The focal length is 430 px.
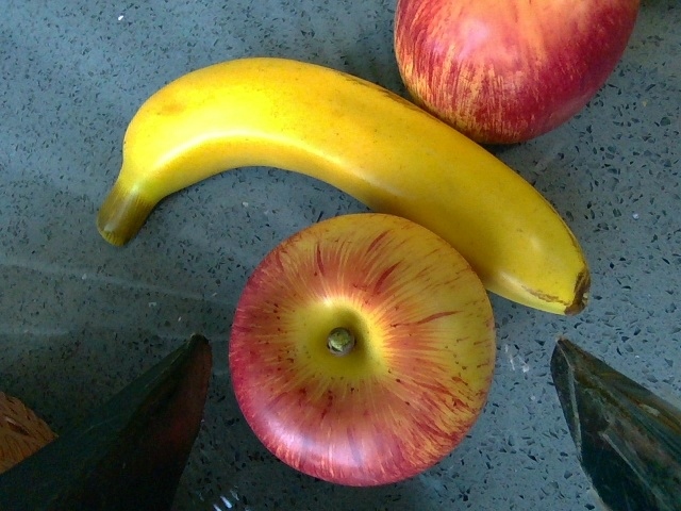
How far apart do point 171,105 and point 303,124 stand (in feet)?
0.181

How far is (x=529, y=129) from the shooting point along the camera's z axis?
0.137 meters

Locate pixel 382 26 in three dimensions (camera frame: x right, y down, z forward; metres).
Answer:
(0.019, -0.105, 0.188)

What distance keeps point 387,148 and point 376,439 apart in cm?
8.6

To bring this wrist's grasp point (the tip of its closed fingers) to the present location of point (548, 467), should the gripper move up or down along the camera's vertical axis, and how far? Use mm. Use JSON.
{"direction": "down", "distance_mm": 47}

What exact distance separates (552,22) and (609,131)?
0.221ft

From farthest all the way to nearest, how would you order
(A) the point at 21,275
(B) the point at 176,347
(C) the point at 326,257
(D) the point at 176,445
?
(A) the point at 21,275 > (B) the point at 176,347 > (C) the point at 326,257 > (D) the point at 176,445

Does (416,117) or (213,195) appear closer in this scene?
(416,117)

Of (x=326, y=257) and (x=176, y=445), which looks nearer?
(x=176, y=445)

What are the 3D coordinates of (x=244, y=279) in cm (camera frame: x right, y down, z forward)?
(-4.0, 0.7, 17.8)

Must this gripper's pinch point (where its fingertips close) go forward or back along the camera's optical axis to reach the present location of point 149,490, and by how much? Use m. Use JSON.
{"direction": "back", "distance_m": 0.027}

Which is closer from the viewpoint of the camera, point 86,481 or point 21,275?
point 86,481

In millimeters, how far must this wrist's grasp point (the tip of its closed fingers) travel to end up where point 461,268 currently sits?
29

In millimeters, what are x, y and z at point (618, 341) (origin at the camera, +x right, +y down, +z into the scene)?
(95, 27, 144)

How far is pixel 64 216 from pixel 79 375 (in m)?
0.078

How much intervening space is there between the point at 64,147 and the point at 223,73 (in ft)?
0.386

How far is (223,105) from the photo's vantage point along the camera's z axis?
0.152 metres

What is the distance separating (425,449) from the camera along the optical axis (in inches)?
3.72

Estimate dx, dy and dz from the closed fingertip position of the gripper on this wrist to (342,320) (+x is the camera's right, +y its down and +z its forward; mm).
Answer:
(-8, -7, 1)

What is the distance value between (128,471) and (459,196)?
108 millimetres

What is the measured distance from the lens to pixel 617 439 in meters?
0.079

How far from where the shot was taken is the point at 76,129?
0.218 meters

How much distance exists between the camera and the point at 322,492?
0.159 meters

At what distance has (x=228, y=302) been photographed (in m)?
0.178

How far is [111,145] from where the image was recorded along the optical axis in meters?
0.210

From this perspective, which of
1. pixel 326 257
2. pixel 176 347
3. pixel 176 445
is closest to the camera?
pixel 176 445

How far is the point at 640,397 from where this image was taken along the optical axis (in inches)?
3.02
